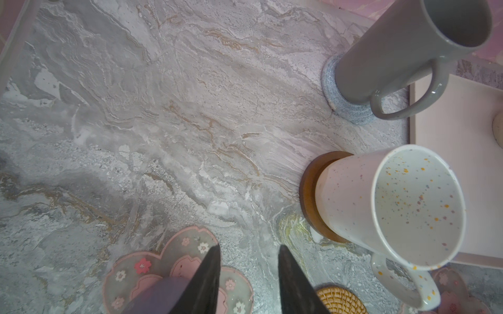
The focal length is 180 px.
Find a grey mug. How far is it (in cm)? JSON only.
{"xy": [423, 34], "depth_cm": 15.2}
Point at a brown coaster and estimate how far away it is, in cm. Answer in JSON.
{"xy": [327, 158], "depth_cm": 23.2}
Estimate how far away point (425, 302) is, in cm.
13.6
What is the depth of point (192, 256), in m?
0.197
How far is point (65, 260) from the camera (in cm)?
17.8
